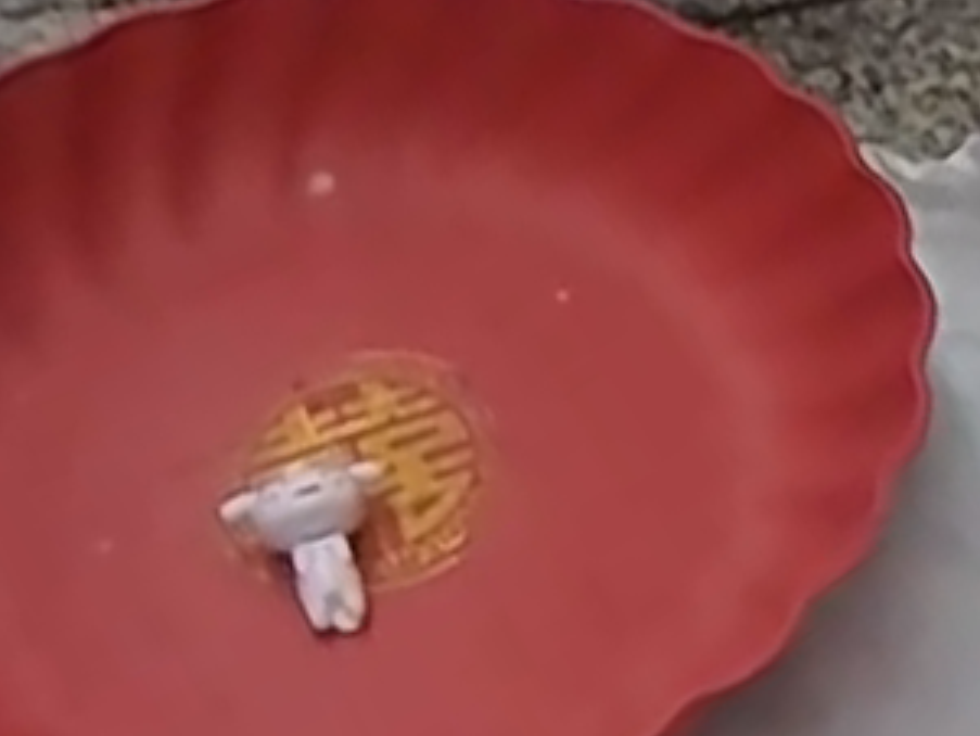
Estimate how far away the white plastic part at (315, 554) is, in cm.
43.9
